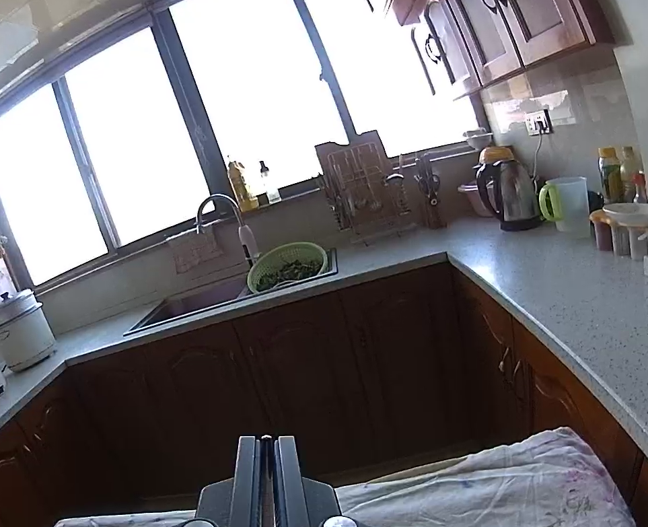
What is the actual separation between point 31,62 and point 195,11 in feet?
3.12

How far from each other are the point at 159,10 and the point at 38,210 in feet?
4.26

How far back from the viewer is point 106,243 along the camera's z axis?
78.06 inches

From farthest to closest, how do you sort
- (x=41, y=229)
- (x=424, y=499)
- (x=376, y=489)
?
1. (x=41, y=229)
2. (x=376, y=489)
3. (x=424, y=499)

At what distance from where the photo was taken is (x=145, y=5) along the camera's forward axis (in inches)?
66.90

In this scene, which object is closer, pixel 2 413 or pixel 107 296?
pixel 2 413

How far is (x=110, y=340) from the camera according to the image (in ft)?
4.54

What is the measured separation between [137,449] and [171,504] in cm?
28.2

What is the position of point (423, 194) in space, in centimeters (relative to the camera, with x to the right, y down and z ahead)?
(38.4, -27.3, 155.7)

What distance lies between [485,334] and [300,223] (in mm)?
967

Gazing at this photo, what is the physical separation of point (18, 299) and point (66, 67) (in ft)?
4.25

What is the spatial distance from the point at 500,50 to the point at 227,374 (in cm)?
132.2

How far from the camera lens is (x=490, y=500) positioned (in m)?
0.38

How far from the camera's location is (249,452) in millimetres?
101

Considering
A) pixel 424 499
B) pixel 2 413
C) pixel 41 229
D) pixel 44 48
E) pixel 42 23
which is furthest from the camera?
pixel 41 229

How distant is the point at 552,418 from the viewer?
0.66m

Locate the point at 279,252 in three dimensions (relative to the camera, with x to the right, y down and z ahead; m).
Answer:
(-0.174, -0.043, 1.640)

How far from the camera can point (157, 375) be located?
1336 mm

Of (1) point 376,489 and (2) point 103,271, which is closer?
(1) point 376,489

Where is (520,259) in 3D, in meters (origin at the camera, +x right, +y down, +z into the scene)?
(0.498, -0.029, 0.971)

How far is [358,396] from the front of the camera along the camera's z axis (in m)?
1.35

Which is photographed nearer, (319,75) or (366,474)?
(366,474)

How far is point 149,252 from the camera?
71.70 inches
